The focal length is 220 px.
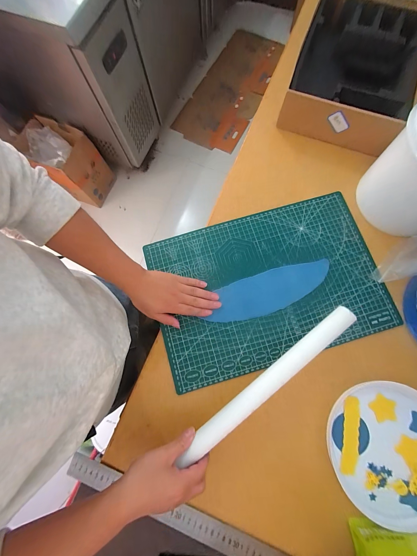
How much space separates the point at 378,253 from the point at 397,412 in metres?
0.290

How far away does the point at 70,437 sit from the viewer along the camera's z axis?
0.904ft

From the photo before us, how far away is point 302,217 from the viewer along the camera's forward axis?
467 millimetres

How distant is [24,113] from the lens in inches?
40.82

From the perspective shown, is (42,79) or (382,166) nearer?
(382,166)

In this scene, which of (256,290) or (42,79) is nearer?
(256,290)

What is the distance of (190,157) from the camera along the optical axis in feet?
4.631

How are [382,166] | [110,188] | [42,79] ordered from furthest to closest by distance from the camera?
[110,188]
[42,79]
[382,166]

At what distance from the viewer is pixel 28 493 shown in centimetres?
24.6

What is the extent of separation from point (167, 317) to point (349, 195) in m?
0.468

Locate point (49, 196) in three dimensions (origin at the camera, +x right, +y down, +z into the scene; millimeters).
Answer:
(-198, -103, 276)

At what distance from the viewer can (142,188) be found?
1.419 metres

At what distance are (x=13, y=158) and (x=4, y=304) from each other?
0.533 feet

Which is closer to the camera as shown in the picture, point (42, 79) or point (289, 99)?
point (289, 99)

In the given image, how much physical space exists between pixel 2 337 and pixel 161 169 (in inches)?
57.02

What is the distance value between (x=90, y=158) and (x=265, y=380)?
4.407 ft

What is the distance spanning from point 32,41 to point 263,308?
3.514 ft

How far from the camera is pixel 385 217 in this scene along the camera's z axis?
44.6 centimetres

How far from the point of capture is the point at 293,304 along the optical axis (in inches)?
16.88

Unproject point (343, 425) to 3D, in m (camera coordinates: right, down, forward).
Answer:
(0.234, 0.254, 0.383)

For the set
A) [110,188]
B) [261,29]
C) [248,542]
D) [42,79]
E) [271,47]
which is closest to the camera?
[248,542]

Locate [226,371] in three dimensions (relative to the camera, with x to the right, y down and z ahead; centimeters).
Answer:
(3.5, 17.1, 40.9)

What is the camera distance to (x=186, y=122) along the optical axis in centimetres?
143.0
